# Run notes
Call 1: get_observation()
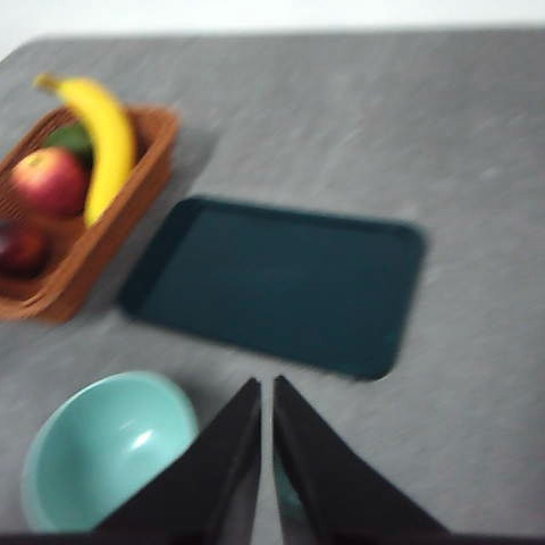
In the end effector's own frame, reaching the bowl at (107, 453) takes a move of 0.124 meters left, 0.208 meters down and 0.220 meters forward.
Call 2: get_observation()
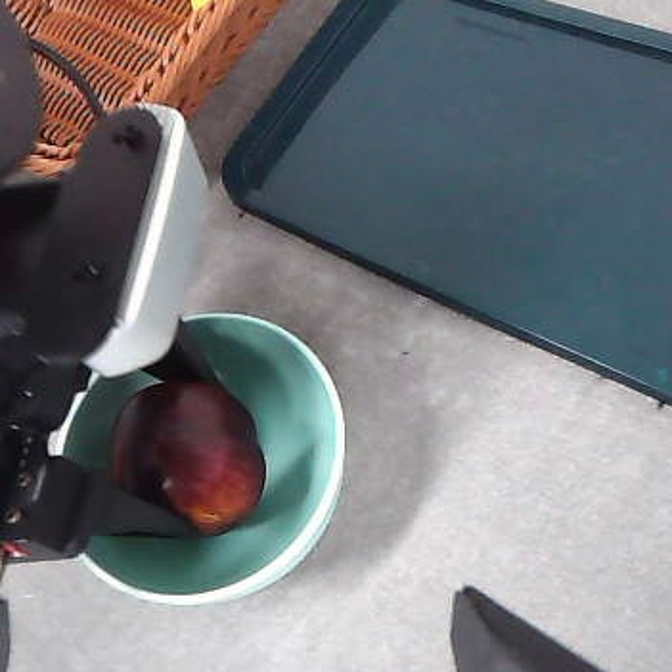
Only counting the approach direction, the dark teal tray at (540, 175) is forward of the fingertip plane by 0.301 meters.
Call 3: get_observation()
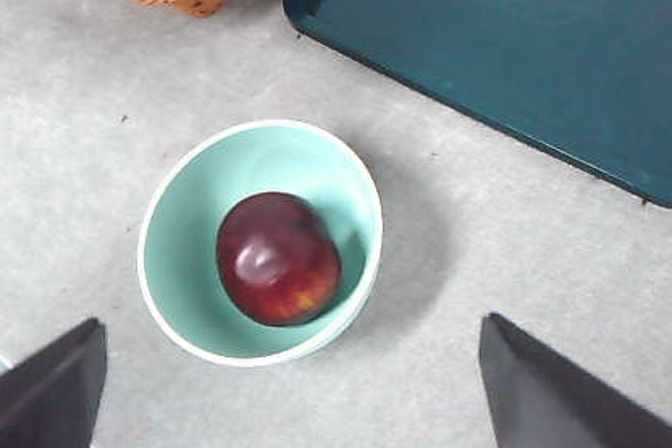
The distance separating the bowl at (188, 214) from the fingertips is 0.275 meters.
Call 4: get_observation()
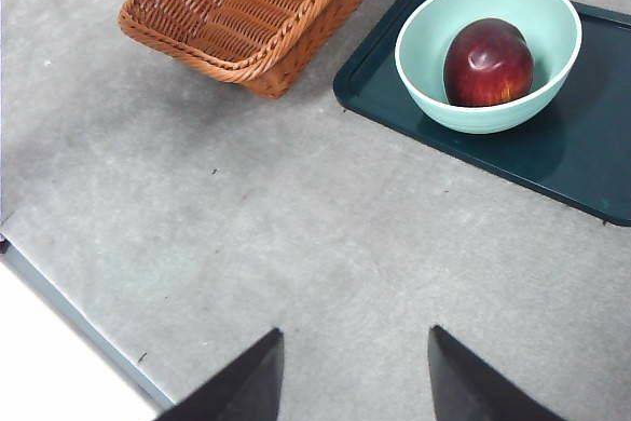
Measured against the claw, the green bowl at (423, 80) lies right.
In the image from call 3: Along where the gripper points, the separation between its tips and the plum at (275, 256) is 0.192 meters.
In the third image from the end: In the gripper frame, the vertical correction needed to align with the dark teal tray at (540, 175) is 0.030 meters up.
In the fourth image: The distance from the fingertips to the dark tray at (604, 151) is 0.276 meters.
